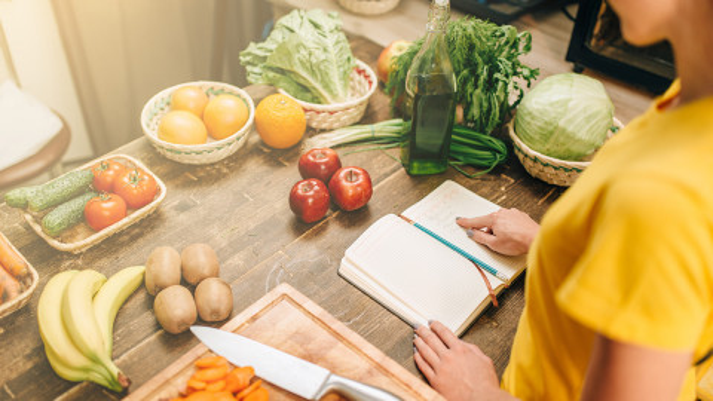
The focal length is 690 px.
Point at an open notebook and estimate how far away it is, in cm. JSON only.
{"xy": [428, 262], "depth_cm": 107.8}
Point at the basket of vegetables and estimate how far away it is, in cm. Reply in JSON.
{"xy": [89, 202], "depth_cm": 110.8}
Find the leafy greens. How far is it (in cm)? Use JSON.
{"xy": [479, 70], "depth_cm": 123.7}
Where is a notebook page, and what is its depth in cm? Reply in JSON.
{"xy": [418, 271], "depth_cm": 106.5}
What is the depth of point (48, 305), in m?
0.955
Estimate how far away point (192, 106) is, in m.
1.286
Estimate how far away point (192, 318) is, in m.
0.970
